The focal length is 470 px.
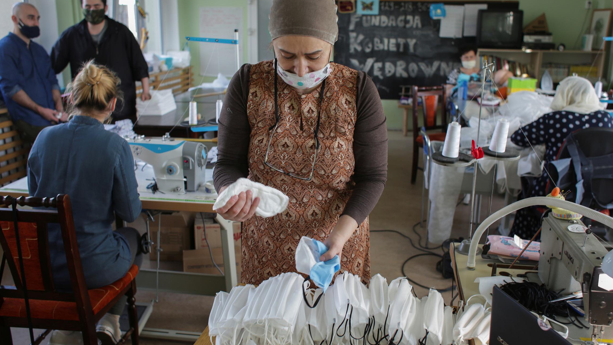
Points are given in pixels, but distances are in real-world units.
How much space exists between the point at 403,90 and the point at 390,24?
3.04ft

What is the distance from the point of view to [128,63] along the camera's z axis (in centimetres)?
367

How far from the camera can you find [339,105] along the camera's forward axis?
123 cm

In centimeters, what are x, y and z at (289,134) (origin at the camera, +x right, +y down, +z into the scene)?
(-4, -10, 123)

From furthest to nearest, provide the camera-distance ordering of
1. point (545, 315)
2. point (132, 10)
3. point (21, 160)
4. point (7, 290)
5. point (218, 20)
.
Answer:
point (218, 20), point (132, 10), point (21, 160), point (7, 290), point (545, 315)

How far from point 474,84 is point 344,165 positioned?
3841 mm

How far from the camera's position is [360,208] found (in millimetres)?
1221

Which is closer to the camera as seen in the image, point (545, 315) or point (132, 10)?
point (545, 315)

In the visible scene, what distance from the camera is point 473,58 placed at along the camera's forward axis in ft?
18.0

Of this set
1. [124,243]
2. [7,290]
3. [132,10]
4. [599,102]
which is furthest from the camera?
[132,10]

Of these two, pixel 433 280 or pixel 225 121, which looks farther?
pixel 433 280

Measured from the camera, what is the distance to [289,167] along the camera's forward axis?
1239 mm

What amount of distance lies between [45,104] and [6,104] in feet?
0.81

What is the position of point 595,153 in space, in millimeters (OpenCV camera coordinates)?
(1469, -98, 2393)

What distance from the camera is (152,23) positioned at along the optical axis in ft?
20.5

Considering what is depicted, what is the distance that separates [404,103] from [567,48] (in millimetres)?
2299

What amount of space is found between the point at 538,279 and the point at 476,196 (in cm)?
199

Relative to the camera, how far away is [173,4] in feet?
21.5

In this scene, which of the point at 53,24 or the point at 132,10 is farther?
the point at 132,10

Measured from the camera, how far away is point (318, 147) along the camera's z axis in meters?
1.22

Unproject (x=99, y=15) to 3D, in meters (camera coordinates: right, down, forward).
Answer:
(-1.51, -1.14, 3.47)

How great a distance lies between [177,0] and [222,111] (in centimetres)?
596

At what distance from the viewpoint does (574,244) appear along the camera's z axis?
3.91 ft
